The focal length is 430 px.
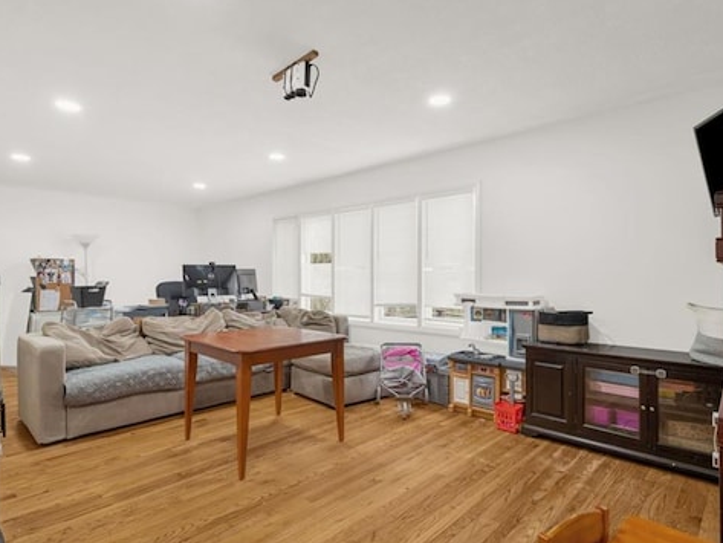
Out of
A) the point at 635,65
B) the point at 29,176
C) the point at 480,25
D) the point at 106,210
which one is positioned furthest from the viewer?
the point at 106,210

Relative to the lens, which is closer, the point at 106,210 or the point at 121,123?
the point at 121,123

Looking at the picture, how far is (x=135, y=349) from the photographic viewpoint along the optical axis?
13.3 ft

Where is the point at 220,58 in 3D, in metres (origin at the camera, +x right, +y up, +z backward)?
(-0.85, 1.29, -2.63)

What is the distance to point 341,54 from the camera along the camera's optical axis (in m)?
2.58

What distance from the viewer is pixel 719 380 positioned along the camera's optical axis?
8.48ft

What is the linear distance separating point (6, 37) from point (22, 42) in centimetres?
7

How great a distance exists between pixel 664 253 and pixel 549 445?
5.44ft

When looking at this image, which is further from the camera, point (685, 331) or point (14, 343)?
point (14, 343)

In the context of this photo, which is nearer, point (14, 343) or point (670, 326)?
point (670, 326)

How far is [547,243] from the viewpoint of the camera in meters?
3.78

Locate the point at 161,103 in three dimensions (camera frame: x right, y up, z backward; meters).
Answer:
(-1.53, 1.28, -3.30)

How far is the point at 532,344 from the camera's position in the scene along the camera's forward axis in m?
3.33

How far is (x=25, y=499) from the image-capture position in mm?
2315

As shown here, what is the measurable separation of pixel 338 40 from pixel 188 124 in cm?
190

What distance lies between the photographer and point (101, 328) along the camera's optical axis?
4.09m

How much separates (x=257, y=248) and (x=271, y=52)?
178 inches

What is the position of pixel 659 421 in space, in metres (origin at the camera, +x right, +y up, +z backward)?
(1.96, -0.98, -2.78)

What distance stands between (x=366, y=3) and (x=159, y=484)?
2.86m

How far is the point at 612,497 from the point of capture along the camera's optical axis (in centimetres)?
239

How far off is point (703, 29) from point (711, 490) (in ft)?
8.46

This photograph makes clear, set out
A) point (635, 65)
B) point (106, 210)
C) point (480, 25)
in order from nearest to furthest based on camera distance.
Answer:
point (480, 25)
point (635, 65)
point (106, 210)

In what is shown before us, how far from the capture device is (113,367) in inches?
140
